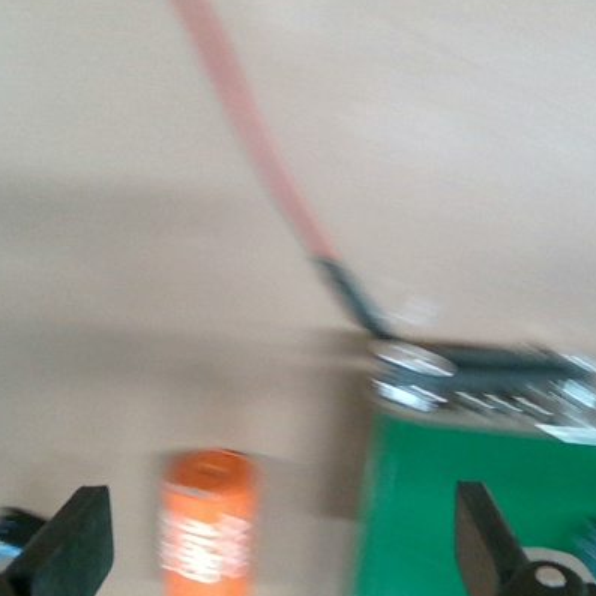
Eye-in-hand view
**My fingers vs the orange cylinder at (209, 487): how far apart, left to right? [cm] Just the number. Use signs: + is right.**
-4.9

**Report the distance the orange cylinder at (209, 487) lies ahead of the fingertips along the gripper's heading. [cm] Just the number.**
13.1

